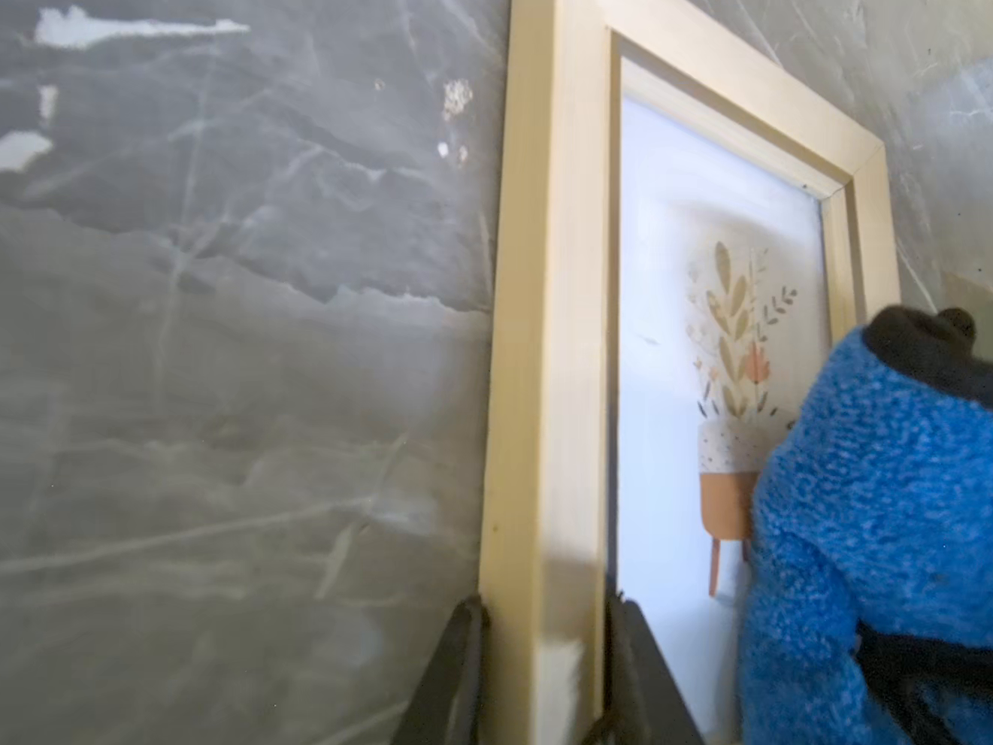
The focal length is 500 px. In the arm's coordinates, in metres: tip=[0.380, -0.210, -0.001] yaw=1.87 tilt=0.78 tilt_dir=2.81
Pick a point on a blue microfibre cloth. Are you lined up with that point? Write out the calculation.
Blue microfibre cloth: at (916, 494)
Spot straight below the gripper: (528, 634)
Gap right in the picture ≈ 0.062 m
Gap up in the picture ≈ 0.024 m
Picture right, in the arm's axes = (cos(yaw), sin(yaw)) = (cos(1.87), sin(1.87)) = (-0.295, 0.956)
Picture up, in the arm's axes = (-sin(yaw), cos(yaw)) = (-0.956, -0.295)
Move = gap right × picture right + gap up × picture up = 0.062 × (-0.295, 0.956) + 0.024 × (-0.956, -0.295) = (-0.041, 0.052) m
Target = tip + move = (0.380, -0.210) + (-0.041, 0.052) = (0.339, -0.158) m
Distance to move = √((-0.041)² + 0.052²) = 0.066 m
Lined up (within 0.02 m)? 0.066 ≥ 0.02, so no
